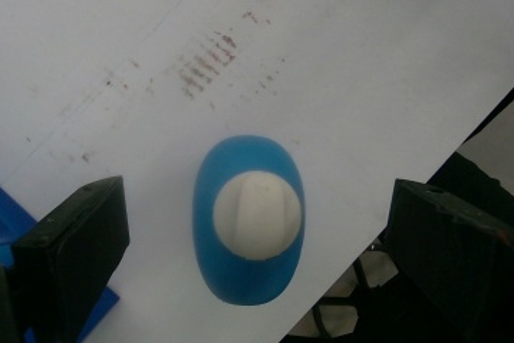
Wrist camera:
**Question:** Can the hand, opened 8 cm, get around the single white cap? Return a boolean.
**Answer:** true

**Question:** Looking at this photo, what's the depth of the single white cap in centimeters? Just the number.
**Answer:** 10.6

